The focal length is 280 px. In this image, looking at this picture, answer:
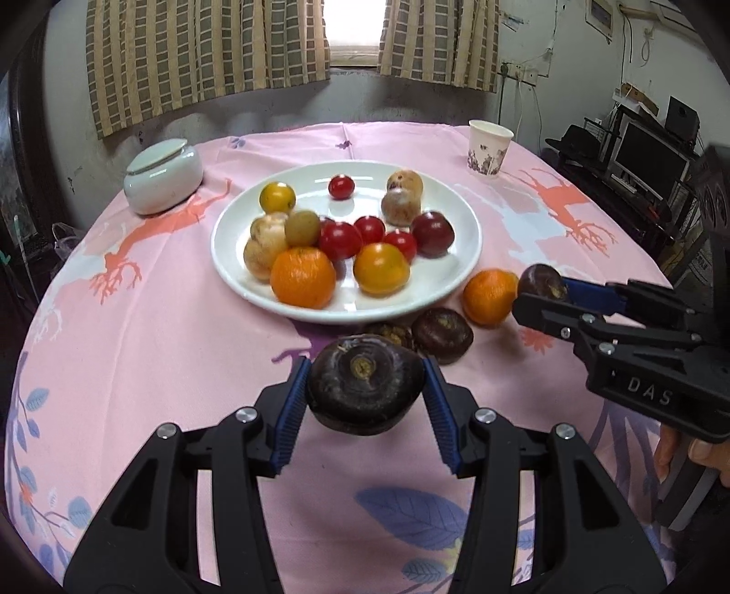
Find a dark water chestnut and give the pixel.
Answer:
(364, 386)

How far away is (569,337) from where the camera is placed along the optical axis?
107mm

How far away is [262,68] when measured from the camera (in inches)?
23.11

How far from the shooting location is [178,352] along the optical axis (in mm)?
181

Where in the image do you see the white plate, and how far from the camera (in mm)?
[461, 274], 197 mm

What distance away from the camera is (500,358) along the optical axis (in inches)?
7.46

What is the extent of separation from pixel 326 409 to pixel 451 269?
6.71 inches

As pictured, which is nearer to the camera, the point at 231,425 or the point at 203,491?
the point at 231,425

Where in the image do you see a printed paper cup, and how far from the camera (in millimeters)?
[489, 146], 349 millimeters

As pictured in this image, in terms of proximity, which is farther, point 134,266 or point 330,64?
point 330,64

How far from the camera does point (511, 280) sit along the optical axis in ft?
0.65

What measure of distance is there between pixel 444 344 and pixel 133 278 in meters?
0.32

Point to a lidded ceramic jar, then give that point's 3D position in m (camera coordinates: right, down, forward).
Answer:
(163, 176), at (-0.282, -0.158, 0.294)

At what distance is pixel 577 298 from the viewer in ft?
0.47

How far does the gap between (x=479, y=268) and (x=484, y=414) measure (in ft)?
0.67

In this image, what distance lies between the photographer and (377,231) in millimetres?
244

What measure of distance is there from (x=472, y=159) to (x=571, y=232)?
0.19 meters

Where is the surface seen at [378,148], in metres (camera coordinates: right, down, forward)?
(0.023, -0.242, 0.439)

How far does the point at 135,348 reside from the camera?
0.18 meters

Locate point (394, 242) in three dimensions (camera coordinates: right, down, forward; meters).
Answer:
(0.024, -0.039, 0.229)

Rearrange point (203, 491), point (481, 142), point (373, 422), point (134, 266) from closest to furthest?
point (373, 422) < point (203, 491) < point (134, 266) < point (481, 142)
